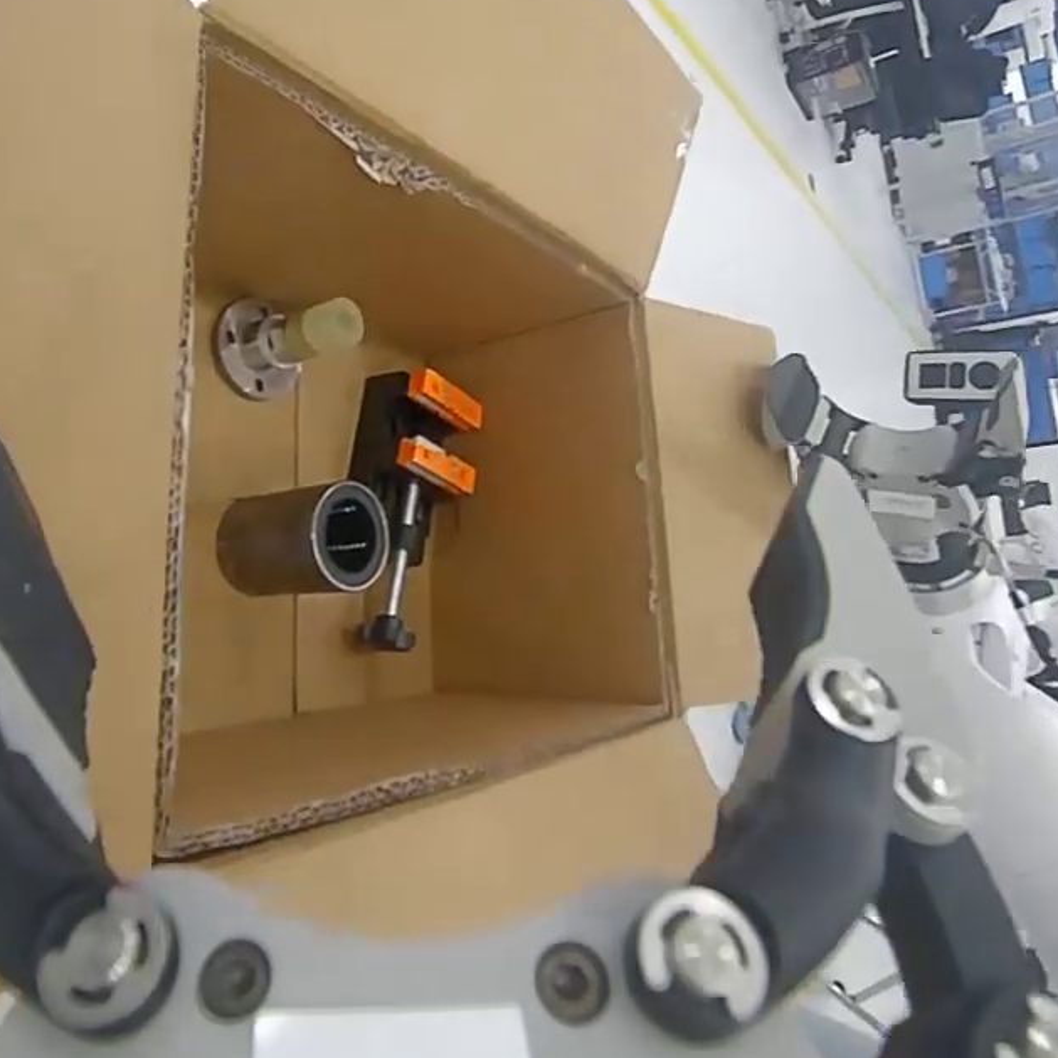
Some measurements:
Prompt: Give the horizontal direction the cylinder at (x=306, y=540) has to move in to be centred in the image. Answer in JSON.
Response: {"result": "right"}

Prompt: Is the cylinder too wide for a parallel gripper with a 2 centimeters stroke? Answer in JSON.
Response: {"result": true}

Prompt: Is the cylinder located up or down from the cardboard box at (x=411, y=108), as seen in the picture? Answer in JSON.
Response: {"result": "down"}

